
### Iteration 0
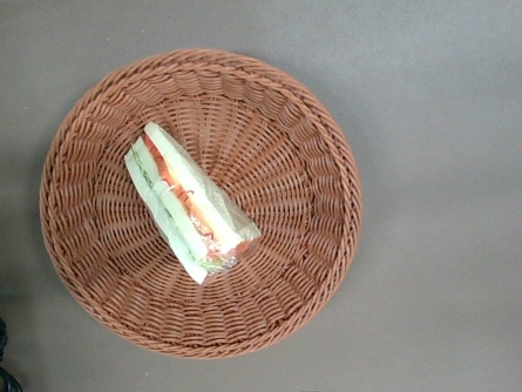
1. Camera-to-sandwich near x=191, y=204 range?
36.4 cm
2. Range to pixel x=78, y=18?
41.4 cm
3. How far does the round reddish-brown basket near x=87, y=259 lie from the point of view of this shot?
43.6 cm

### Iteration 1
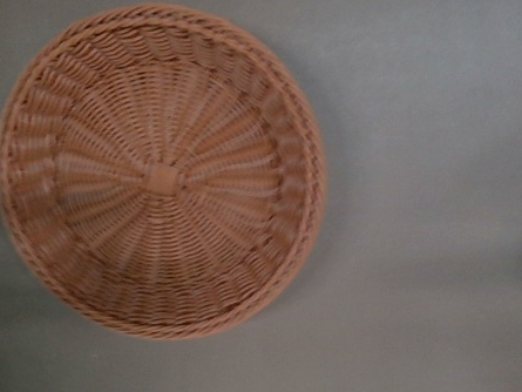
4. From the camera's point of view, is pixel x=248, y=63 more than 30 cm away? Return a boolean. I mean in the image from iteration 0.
true
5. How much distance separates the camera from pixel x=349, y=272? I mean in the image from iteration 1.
46.7 cm
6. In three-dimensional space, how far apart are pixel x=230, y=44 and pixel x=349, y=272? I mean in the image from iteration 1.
24.8 cm
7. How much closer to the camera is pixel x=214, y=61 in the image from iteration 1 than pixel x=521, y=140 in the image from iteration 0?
7.2 cm
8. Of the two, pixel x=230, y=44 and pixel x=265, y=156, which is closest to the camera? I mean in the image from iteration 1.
pixel x=230, y=44
